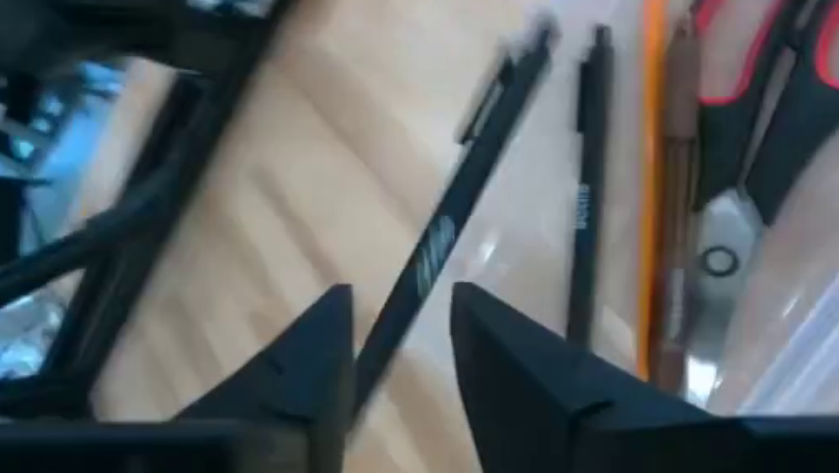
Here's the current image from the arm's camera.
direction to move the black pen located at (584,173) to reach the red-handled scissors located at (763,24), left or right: right
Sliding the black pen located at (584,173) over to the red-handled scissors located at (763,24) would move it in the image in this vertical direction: up.
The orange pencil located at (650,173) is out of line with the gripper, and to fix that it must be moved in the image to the left.
